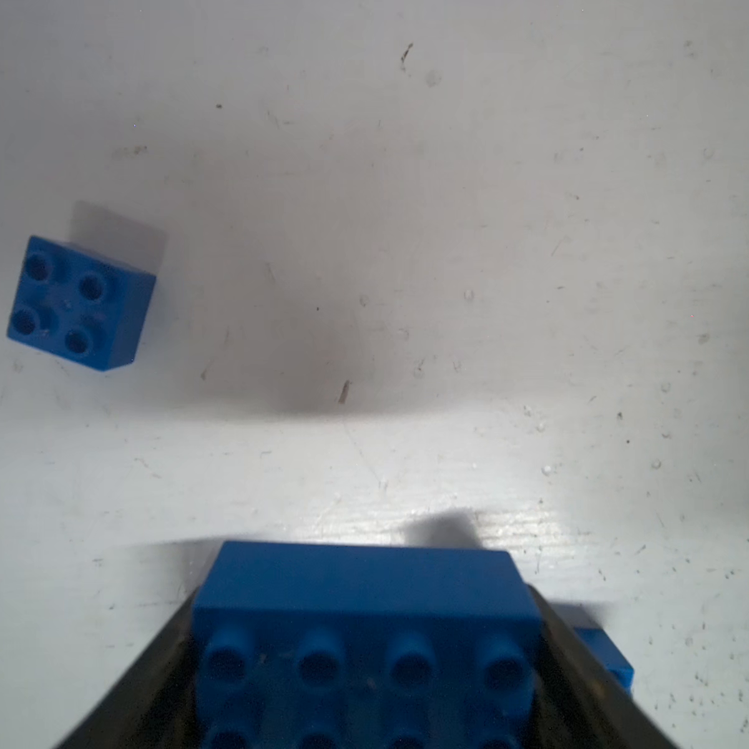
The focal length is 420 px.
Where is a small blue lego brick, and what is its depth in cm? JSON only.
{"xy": [83, 298], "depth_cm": 12.6}
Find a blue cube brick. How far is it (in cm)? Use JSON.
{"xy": [361, 646], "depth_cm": 7.5}
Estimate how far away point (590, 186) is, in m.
0.148
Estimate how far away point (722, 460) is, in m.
0.163
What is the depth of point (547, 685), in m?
0.069
